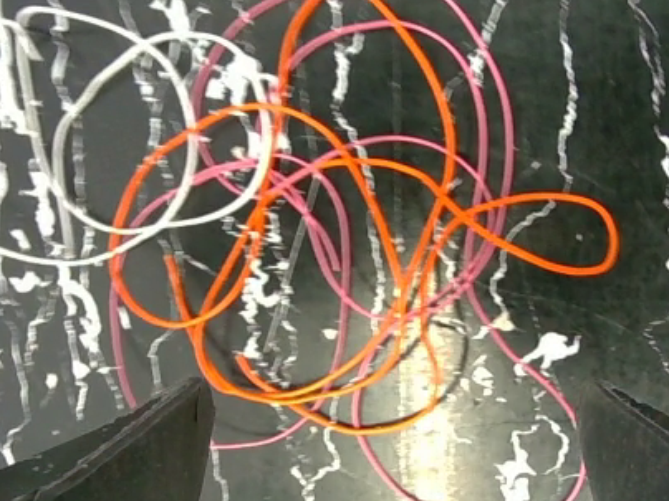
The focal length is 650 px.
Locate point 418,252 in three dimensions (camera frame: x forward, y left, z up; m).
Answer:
(0.221, -0.029, -0.001)

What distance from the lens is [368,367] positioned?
0.239 metres

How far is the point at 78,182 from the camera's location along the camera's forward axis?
0.299m

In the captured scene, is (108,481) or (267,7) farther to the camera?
(267,7)

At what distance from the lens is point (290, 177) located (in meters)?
0.240

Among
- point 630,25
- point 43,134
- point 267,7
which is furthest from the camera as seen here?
point 43,134

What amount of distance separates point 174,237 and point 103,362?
2.88 inches

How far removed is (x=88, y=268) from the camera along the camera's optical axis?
0.300 meters

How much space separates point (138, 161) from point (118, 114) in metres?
0.021

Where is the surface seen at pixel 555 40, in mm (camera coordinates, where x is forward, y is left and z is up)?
(200, -68, 65)

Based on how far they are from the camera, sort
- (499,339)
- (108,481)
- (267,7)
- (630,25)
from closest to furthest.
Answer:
(108,481) → (630,25) → (499,339) → (267,7)

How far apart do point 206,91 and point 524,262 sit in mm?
139

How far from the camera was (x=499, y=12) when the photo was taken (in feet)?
0.682

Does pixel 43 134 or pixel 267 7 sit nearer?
pixel 267 7

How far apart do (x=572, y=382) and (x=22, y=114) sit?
264 mm

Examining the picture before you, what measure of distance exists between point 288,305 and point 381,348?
1.62 inches

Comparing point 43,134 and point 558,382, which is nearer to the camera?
point 558,382

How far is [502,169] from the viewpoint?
8.28 inches

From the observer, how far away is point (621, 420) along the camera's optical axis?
11.3 cm

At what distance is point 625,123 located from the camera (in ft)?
0.630

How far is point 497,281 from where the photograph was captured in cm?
21.3

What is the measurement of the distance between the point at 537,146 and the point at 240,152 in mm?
113

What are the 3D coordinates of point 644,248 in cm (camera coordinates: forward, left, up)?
(19.1, -9.5, 0.1)
